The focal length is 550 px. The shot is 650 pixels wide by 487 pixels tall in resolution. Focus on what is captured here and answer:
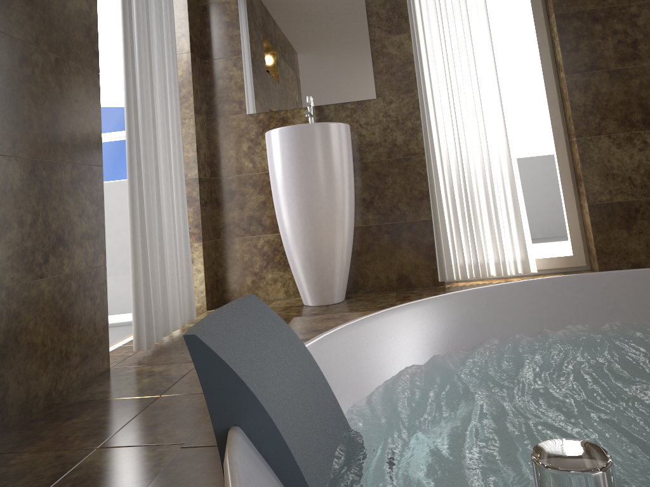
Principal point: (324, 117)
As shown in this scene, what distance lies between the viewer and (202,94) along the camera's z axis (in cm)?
325

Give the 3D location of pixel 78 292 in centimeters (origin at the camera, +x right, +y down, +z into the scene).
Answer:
(-81, 57, 180)

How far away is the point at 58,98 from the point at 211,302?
1.61 m

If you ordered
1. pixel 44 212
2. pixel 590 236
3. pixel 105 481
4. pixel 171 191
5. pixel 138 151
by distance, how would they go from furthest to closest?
pixel 590 236
pixel 171 191
pixel 138 151
pixel 44 212
pixel 105 481

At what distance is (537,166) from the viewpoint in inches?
215

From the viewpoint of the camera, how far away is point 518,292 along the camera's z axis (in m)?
1.60

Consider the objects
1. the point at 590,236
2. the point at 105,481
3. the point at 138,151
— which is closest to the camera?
the point at 105,481

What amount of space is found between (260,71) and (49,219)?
5.73 feet

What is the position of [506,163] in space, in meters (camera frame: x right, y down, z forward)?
(0.98, 0.25, 2.97)

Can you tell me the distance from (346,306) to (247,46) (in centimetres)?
160

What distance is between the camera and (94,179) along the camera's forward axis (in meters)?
1.98

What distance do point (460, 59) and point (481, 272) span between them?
1.17 m

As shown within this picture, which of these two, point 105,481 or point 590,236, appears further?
point 590,236

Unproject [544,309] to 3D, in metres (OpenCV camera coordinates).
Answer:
(0.63, 0.55, 1.57)

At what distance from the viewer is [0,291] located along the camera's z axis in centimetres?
145

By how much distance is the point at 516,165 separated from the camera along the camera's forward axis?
3000mm

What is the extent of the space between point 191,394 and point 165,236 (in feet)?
3.11

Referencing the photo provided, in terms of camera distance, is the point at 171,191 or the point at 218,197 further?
the point at 218,197

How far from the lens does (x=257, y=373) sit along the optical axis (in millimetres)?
804

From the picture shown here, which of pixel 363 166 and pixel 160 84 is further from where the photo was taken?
pixel 363 166

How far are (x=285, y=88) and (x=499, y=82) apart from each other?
1.22 metres

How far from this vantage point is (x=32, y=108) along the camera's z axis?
1.67 meters

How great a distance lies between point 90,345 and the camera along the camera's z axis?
6.00ft
